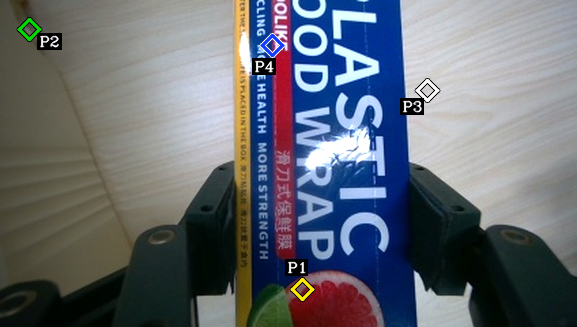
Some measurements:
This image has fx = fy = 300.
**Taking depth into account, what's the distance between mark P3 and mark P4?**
About 23.5 cm

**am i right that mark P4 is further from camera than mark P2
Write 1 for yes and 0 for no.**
0

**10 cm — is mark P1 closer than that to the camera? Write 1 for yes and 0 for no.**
1

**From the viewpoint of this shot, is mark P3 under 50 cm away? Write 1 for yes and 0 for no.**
1

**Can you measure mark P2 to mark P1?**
About 25.7 cm

